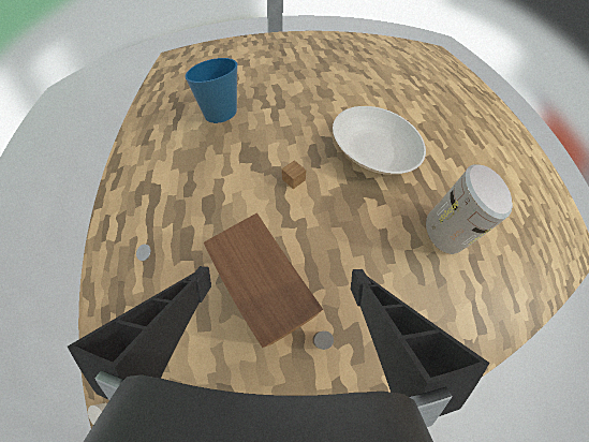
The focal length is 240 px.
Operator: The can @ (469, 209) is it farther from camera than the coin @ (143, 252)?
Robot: no
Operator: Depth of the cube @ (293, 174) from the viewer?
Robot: The cube @ (293, 174) sits about 31.2 cm away.
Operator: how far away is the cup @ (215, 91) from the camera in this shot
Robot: Looks like 32.7 cm.
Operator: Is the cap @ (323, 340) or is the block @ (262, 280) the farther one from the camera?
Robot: Looks like the cap.
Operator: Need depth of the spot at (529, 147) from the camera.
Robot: Somewhere near 41.8 cm.
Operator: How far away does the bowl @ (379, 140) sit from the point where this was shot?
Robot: I'd estimate 37.5 cm.
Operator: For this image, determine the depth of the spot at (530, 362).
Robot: I'd say 82.7 cm.
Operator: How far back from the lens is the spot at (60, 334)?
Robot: About 89.1 cm from the camera.
